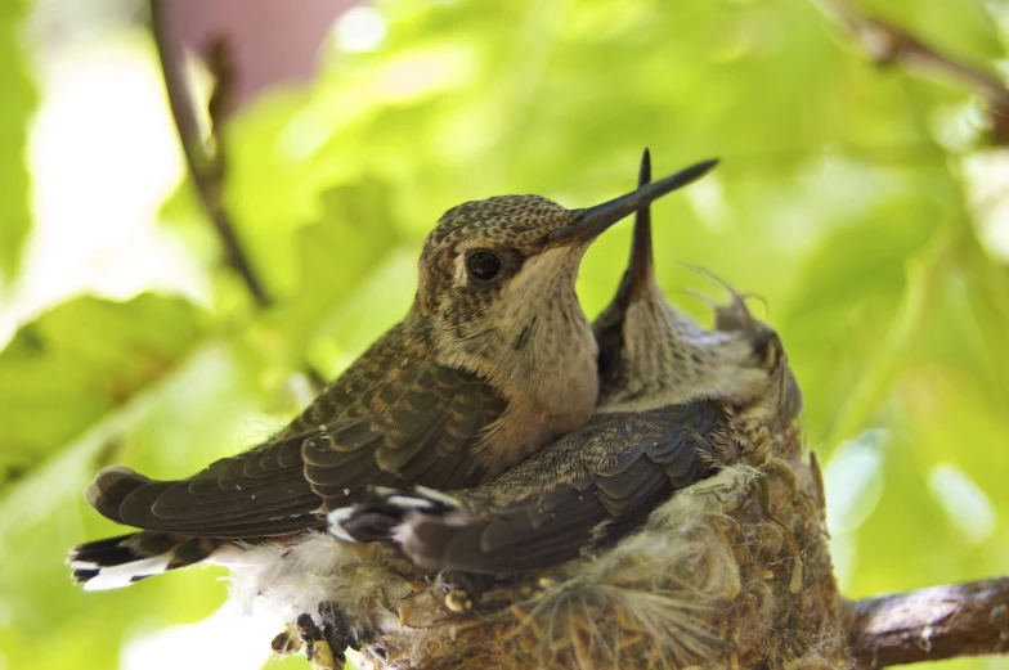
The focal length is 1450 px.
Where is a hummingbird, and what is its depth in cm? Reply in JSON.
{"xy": [393, 403], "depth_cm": 14.8}
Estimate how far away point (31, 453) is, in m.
0.171
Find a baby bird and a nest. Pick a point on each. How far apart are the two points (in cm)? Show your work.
Baby bird: at (604, 453), depth: about 14.5 cm
Nest: at (646, 585), depth: about 13.7 cm
Offset across the image: about 1.2 cm
Depth offset = 14.5 - 13.7 = 0.8 cm
Total distance = sqrt(offset across the image^2 + depth offset^2) = sqrt(1.2^2 + 0.8^2) = 1.4 cm
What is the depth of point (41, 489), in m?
0.166
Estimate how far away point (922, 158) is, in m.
0.184
